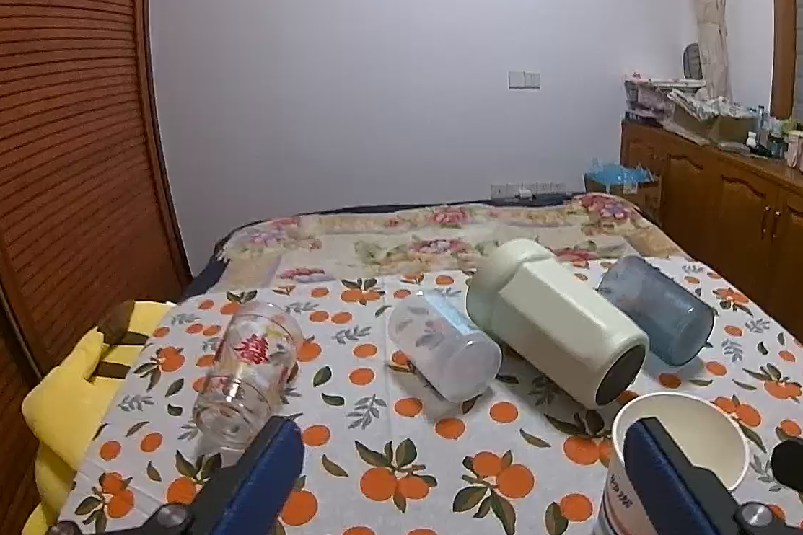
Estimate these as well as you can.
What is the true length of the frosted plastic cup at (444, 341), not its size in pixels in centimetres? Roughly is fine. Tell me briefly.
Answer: Estimated 10 cm.
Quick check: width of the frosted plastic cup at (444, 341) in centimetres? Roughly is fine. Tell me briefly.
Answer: My estimate is 6 cm.
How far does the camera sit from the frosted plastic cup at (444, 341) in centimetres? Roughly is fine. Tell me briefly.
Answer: About 31 cm.
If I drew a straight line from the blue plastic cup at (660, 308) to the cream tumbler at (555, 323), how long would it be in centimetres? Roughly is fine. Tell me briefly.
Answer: roughly 11 cm
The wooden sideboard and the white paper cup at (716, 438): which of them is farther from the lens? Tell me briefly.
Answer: Looks like the wooden sideboard.
